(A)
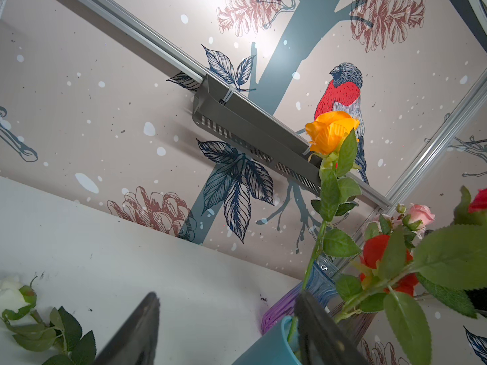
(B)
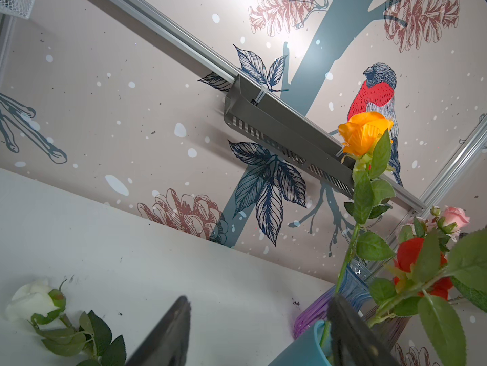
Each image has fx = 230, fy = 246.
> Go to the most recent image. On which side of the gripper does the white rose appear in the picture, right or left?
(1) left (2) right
(1) left
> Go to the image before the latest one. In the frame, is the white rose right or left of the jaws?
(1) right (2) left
(2) left
